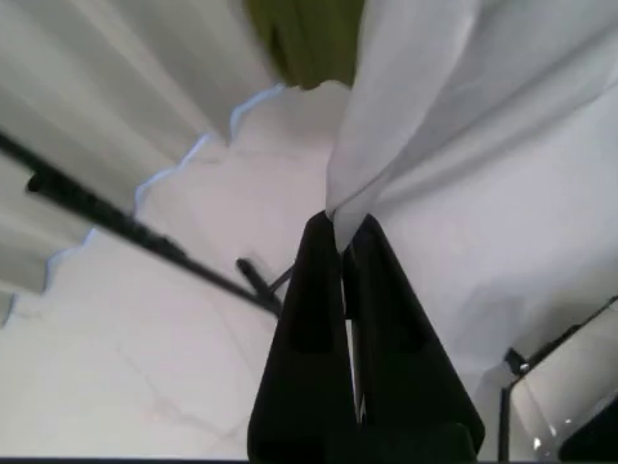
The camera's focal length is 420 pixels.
Find the distance between point (241, 324) and the camera. No need to be exact.
=> Approximately 114 centimeters.
For this image, determine the depth of point (74, 190). No need to be exact.
=> Approximately 47 centimeters.
If I drew a straight line from point (117, 184) to point (107, 129), how long would it be? No need to be exact.
=> Approximately 21 centimeters.
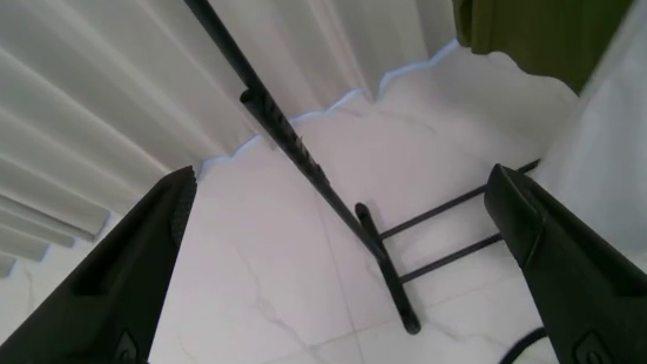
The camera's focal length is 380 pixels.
Find the distance between point (44, 150) and the camera. No need to be exact.
=> Approximately 124 centimeters.
For this image, determine the depth of point (346, 32). No need to be exact.
=> Approximately 121 centimeters.
If I drew a straight line from point (402, 271) to point (458, 127), how long would it be? No need to be exact.
=> Approximately 52 centimeters.
